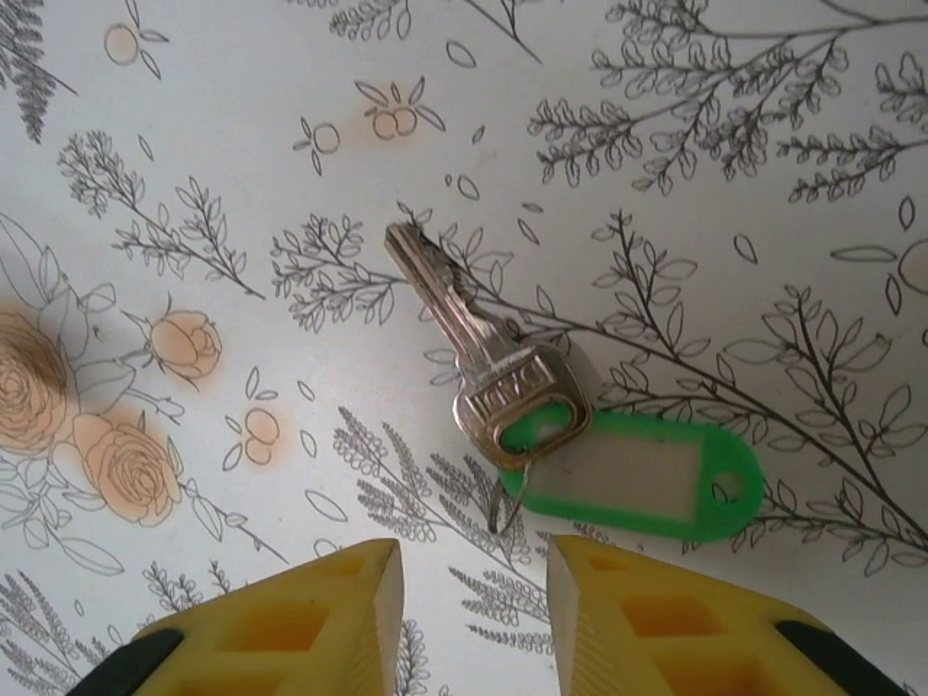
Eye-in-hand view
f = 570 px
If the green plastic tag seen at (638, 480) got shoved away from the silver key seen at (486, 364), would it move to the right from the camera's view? yes
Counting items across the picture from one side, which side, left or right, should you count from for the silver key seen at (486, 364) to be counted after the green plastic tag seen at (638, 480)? right
